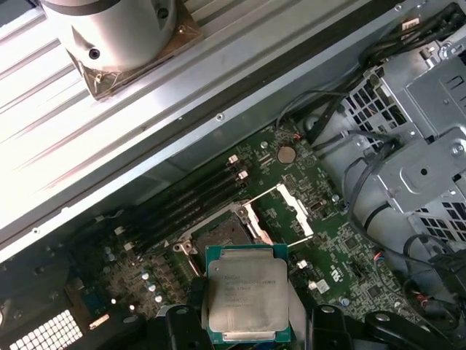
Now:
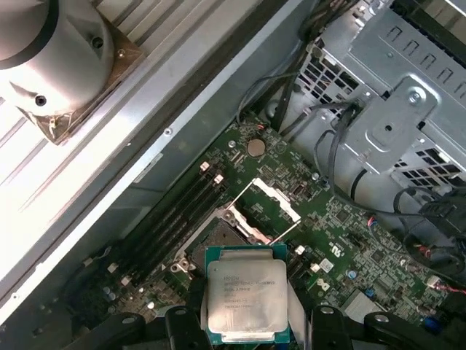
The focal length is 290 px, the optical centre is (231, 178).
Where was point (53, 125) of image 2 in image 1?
[98, 80]
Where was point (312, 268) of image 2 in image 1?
[309, 285]
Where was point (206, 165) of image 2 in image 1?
[235, 158]
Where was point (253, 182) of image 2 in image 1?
[276, 187]
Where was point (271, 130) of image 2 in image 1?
[305, 142]
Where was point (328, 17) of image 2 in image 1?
[396, 49]
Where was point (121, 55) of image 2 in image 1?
[180, 31]
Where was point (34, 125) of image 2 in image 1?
[81, 75]
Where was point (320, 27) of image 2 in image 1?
[383, 56]
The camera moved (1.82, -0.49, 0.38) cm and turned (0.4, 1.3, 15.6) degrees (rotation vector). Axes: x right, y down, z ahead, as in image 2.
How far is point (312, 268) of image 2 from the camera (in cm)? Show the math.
In image 1: (309, 285)
Lens distortion: small
Without the rotation = (309, 285) rotated by (-0.4, -1.3, -15.6) degrees = (328, 263)
Shift in x = 328 − 312 = 16 px
Pixels from centre = 328 − 231 = 97 px
Depth = (focal length × move right − pixels from centre × move ahead) ÷ shift = (290 × 1.82 − 97 × 0.38) ÷ 16 = (527.8 − 36.86) ÷ 16 = 490.94 ÷ 16 = 30.7 cm
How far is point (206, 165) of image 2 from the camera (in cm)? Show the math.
In image 1: (235, 158)
Lens distortion: small
Without the rotation = (235, 158) rotated by (-0.4, -1.3, -15.6) degrees = (223, 161)
Shift in x = 223 − 206 = 17 px
Pixels from centre = 223 − 231 = -8 px
Depth = (focal length × move right − pixels from centre × move ahead) ÷ shift = (290 × 1.82 − (-8) × 0.38) ÷ 17 = (527.8 − (-3.04)) ÷ 17 = 530.84 ÷ 17 = 31.2 cm
